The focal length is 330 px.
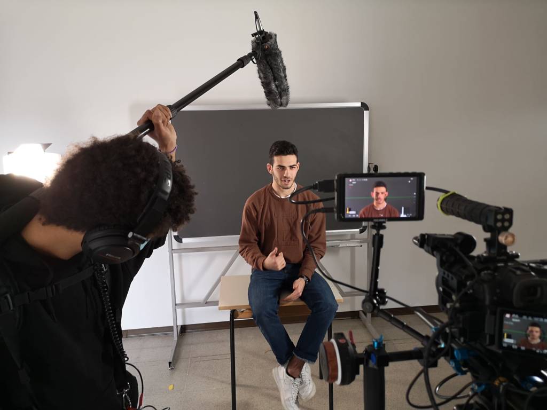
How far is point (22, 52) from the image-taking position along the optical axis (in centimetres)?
224

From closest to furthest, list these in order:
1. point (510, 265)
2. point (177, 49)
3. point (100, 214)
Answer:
point (510, 265) → point (100, 214) → point (177, 49)

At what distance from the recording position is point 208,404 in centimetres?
189

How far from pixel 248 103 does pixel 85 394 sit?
2.04 meters

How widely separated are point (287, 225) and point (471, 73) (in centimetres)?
198

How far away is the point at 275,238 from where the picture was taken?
198 cm

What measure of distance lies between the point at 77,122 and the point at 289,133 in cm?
150

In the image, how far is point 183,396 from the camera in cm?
196

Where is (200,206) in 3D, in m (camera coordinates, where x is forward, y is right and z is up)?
(2.46, -0.54, -0.01)

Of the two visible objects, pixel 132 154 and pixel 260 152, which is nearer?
pixel 132 154

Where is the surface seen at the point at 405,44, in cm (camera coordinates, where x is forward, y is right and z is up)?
(255, 101, 122)

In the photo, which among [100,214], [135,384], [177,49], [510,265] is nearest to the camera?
[510,265]

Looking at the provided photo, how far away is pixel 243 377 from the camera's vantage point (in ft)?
6.95

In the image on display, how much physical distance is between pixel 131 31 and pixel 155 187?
82.7 inches

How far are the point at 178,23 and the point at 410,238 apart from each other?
2412 millimetres

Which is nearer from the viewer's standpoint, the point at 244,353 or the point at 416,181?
the point at 416,181

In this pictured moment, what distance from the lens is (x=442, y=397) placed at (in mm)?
801

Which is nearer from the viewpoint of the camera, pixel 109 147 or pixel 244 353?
pixel 109 147

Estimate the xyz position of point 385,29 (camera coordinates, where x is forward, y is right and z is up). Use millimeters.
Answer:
(2512, 839, 1320)

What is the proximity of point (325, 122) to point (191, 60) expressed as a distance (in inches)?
41.7

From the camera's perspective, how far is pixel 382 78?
2.57m

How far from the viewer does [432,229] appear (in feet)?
9.16

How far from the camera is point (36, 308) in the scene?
0.79m
